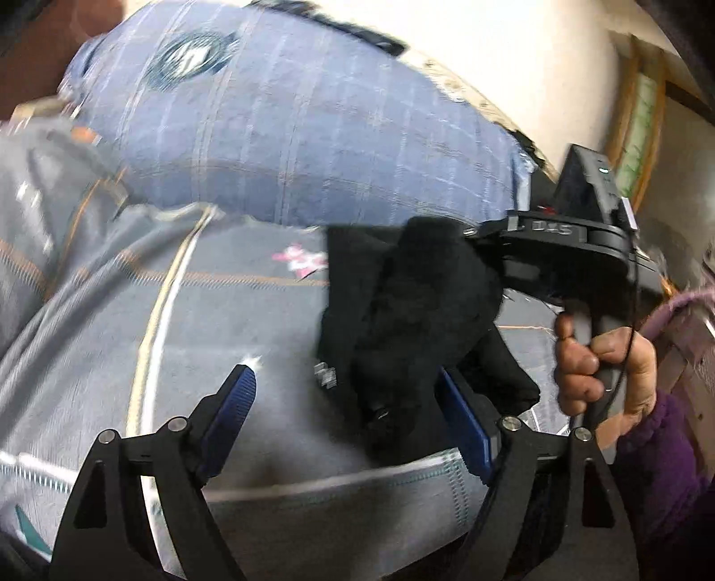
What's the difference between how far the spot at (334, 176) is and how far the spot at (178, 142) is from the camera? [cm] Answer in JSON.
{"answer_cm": 13.9}
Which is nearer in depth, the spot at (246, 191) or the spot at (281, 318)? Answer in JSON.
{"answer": "spot at (281, 318)"}
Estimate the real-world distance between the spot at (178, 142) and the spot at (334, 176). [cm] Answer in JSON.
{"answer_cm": 29.1}
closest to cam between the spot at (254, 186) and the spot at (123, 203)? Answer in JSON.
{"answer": "spot at (123, 203)"}
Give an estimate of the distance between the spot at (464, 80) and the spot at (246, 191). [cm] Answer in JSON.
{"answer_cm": 90.9}
